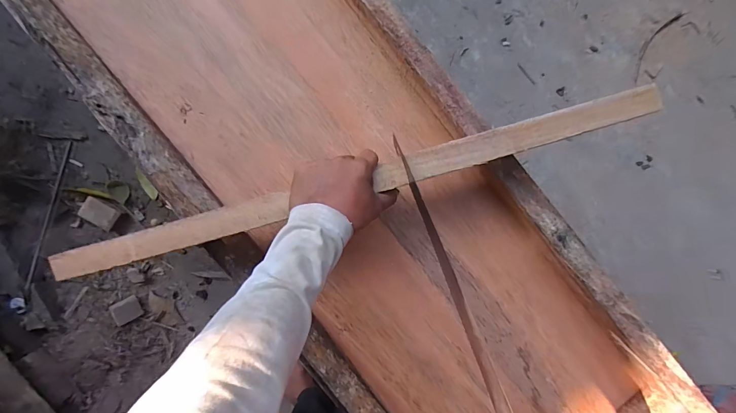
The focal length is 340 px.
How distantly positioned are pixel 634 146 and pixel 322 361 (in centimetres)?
113.2

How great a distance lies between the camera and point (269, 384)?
25.3cm

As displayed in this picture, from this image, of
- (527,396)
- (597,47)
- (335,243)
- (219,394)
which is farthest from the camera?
(597,47)

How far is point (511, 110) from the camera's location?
103.4cm

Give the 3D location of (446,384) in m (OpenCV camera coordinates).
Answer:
(0.122, 0.276, 0.530)

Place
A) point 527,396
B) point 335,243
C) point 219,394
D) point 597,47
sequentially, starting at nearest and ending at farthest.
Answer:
1. point 219,394
2. point 335,243
3. point 527,396
4. point 597,47

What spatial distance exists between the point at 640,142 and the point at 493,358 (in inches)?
36.67

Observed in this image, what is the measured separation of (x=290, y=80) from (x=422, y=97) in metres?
0.203

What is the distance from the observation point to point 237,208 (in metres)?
0.408

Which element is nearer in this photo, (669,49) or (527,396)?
(527,396)

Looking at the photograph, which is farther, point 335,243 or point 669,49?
point 669,49

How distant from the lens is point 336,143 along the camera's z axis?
52.7 centimetres

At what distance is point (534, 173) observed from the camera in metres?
1.075

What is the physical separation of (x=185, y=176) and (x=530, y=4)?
3.582ft

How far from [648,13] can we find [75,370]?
185.0 centimetres

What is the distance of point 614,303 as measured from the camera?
1.597 ft

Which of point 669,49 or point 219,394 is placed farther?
point 669,49

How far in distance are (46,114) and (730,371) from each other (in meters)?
2.197

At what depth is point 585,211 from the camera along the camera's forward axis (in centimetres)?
110.4

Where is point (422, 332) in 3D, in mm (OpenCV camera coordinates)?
(84, 194, 525)

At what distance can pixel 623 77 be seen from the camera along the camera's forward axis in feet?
3.507

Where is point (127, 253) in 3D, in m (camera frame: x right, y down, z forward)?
(-0.279, 0.054, 0.398)

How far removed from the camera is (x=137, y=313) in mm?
902
